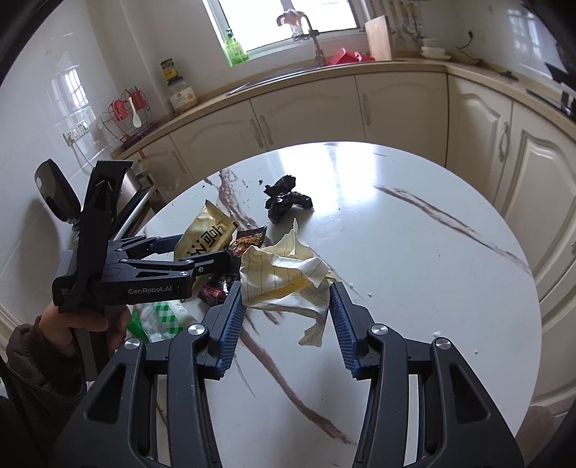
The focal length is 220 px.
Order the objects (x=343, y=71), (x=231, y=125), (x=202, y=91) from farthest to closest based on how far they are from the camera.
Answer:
(x=202, y=91)
(x=231, y=125)
(x=343, y=71)

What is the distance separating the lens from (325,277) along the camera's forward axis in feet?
0.376

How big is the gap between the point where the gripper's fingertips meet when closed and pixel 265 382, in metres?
0.074

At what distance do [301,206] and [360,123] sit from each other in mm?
744

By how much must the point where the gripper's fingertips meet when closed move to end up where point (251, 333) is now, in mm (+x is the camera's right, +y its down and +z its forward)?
(-29, 46, 35)

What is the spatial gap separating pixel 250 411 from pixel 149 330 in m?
0.121

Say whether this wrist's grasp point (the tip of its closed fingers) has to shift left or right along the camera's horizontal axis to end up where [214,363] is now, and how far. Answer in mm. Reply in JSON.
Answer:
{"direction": "left", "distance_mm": 26}

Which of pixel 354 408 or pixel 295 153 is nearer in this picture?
pixel 354 408

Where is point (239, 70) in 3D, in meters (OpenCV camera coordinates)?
(-0.289, -0.999, 1.091)

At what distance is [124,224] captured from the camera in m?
0.722

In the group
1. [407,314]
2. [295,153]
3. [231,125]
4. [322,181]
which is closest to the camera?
[407,314]

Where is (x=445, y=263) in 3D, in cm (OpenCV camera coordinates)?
(13.4, 2.7, 15.0)

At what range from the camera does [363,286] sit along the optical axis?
0.543ft

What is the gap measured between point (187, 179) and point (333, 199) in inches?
38.29

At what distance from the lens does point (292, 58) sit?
102.7 cm

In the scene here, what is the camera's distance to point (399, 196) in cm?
22.2

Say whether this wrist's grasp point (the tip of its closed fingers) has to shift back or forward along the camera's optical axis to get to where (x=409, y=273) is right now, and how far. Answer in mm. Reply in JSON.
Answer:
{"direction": "forward", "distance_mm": 29}

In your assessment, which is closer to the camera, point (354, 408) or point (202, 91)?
point (354, 408)

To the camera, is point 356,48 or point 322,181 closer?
point 322,181

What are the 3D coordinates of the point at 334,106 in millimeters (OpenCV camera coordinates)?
(193, -493, 758)

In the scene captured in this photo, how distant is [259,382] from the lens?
133mm

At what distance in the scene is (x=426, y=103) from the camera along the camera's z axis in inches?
26.62

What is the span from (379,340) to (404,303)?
9.1 cm

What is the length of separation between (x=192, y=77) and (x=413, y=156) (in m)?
1.432

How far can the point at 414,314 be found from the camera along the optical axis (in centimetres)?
13.4

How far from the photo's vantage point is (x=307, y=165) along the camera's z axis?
322 mm

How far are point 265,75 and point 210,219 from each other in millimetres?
1299
